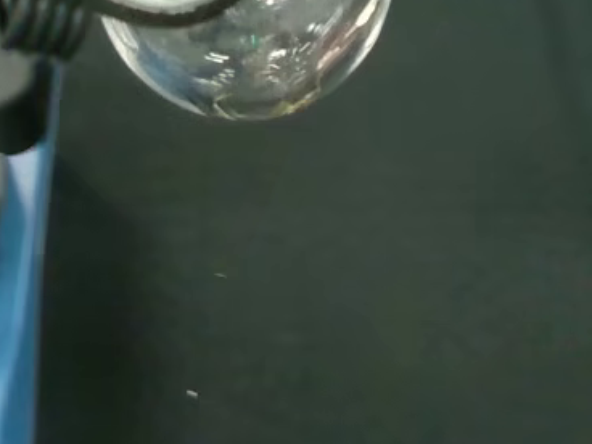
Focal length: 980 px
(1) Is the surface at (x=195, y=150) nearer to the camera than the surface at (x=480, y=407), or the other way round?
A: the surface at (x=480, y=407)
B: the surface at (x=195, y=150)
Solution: A
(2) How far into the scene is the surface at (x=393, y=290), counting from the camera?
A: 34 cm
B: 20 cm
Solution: A
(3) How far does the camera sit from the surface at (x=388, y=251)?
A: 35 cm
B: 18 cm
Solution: A
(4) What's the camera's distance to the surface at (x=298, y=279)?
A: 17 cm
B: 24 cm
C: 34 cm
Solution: C
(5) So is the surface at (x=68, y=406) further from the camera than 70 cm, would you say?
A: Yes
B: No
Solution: B
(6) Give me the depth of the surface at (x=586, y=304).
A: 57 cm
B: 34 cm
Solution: B
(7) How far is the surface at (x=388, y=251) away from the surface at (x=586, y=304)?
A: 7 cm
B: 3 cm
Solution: A
